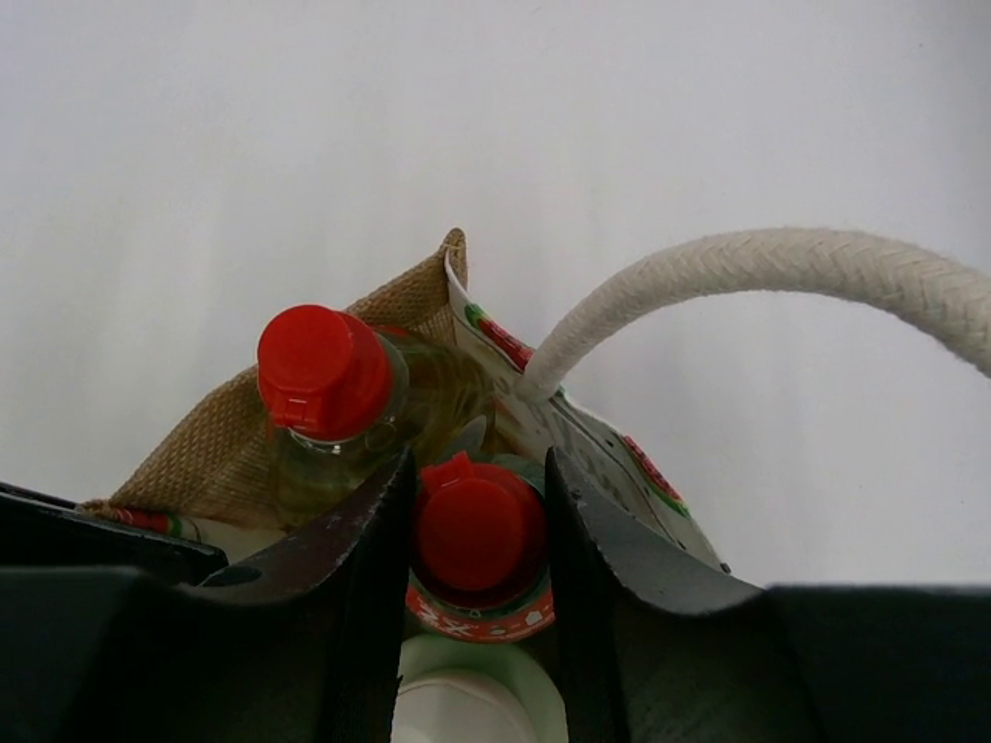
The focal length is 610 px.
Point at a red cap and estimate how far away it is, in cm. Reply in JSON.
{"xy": [325, 375], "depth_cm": 12.6}
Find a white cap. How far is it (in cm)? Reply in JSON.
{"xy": [452, 705], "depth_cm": 15.1}
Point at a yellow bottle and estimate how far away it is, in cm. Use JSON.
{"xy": [356, 393], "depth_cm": 13.3}
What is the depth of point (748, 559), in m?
0.304
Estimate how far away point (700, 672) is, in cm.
4.9
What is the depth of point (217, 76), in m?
0.408
